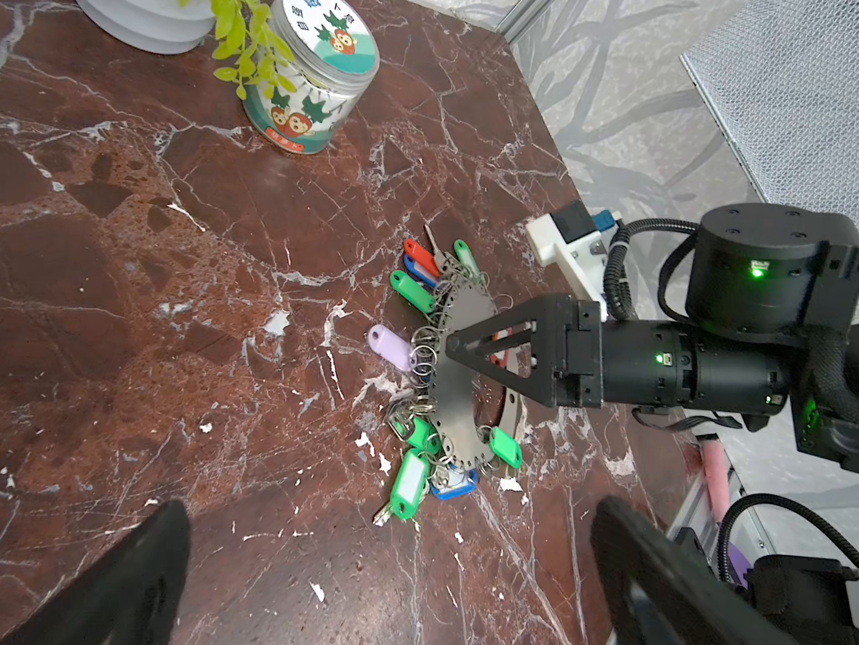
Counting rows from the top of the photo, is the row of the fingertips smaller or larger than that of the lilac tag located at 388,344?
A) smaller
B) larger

B) larger

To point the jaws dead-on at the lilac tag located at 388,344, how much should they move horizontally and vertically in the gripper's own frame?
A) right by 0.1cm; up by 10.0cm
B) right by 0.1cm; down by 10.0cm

B) right by 0.1cm; down by 10.0cm

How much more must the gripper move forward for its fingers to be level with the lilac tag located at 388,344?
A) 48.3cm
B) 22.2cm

B) 22.2cm

